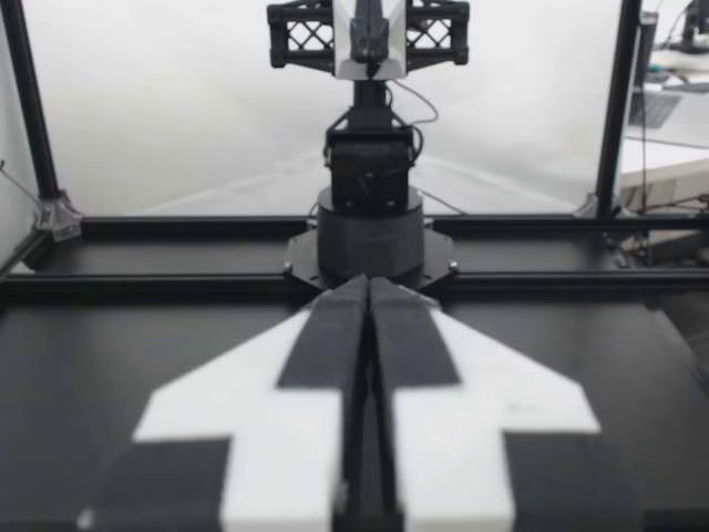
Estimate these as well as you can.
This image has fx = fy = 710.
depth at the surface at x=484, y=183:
97.6 cm.
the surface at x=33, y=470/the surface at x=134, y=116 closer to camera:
The surface at x=33, y=470.
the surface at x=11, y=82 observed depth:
84.2 cm.
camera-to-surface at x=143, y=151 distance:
93.2 cm.
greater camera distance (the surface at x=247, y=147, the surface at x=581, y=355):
The surface at x=247, y=147.
